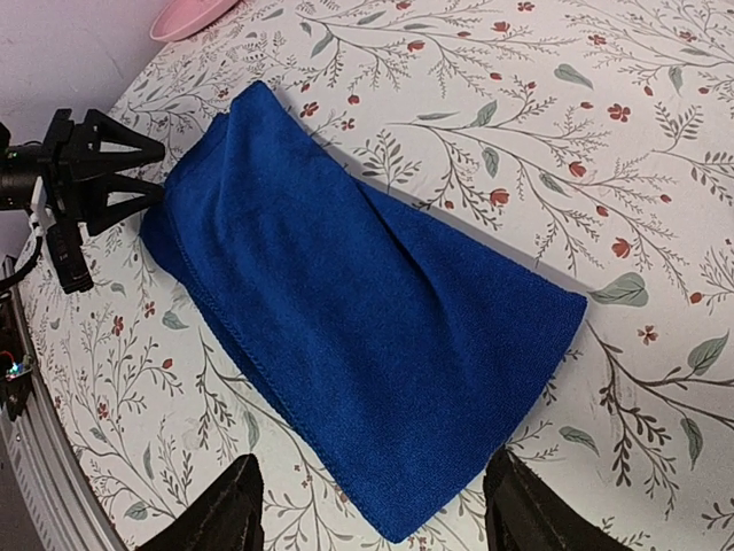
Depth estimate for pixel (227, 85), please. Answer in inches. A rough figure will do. Its depth is about 14 inches.
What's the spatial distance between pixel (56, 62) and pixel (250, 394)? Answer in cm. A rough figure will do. Around 60 centimeters.
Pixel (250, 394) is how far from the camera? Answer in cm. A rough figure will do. The camera is 23 centimeters from pixel (250, 394).
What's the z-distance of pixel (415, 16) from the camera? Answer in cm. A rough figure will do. Depth: 30 centimeters.
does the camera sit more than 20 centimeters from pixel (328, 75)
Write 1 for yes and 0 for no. 1
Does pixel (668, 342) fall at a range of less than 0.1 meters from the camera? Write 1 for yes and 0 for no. 0
